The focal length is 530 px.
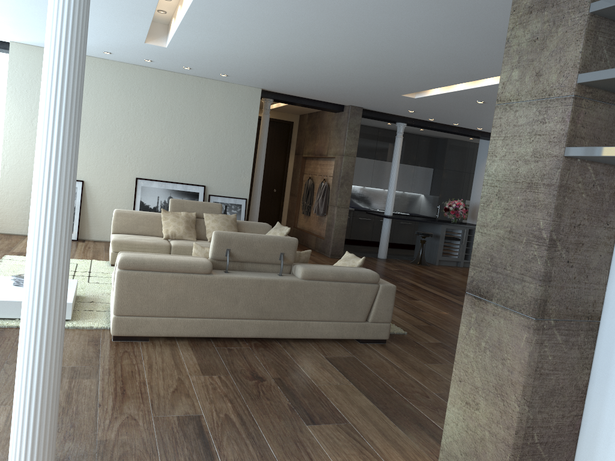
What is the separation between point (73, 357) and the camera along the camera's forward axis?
3.86 m

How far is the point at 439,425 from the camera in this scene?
3.52 meters

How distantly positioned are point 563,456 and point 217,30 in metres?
5.24

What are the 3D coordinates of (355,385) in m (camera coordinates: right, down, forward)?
(0.36, 1.17, 4.02)

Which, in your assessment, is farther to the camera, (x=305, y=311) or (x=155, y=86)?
(x=155, y=86)

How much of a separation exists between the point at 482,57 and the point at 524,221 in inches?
145

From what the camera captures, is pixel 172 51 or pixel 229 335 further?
pixel 172 51

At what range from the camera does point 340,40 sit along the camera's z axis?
18.6 ft

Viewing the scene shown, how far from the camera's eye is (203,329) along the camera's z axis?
4.53 m

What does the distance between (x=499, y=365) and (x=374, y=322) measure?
255 centimetres

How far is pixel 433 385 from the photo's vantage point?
4.25 meters

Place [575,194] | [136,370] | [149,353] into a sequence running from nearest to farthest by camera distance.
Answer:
[575,194] → [136,370] → [149,353]

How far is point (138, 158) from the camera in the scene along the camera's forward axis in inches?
356

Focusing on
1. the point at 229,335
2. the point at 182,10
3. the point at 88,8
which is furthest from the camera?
the point at 182,10

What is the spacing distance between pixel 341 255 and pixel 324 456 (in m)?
7.75

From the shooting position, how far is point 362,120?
1252 cm

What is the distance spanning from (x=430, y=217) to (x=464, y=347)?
446 inches

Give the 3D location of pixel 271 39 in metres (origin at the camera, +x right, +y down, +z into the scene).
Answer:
(-0.41, -2.16, 6.01)

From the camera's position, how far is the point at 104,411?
3.12 metres

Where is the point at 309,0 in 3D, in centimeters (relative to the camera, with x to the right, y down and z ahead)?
(2, -196, 454)

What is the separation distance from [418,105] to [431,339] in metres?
5.02

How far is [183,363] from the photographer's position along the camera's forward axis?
4022 millimetres
